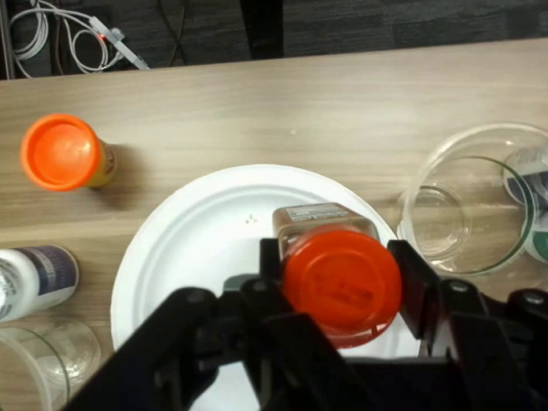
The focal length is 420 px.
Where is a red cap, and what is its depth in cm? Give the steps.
Position in the image: (341, 280)
Edge pixels: (331, 333), (354, 231)
Size in pixels = sqrt((354 - 331)^2 + (333 - 231)^2) = 105 px
Actual size ≈ 3.7 cm
Depth = focal length * actual size / size in pixels = 420 * 3.7 / 105 = 14.8 cm
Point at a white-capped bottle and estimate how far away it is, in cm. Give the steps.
Position in the image: (4, 284)
Edge pixels: (5, 249), (15, 319)
Size in pixels = sqrt((15 - 5)^2 + (319 - 249)^2) = 71 px
Actual size ≈ 4.4 cm
Depth = focal length * actual size / size in pixels = 420 * 4.4 / 71 = 26.0 cm
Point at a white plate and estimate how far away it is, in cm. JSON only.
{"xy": [194, 246], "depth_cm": 30.4}
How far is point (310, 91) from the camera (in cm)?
32.1
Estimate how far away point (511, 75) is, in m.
0.311
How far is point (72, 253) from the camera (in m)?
0.328
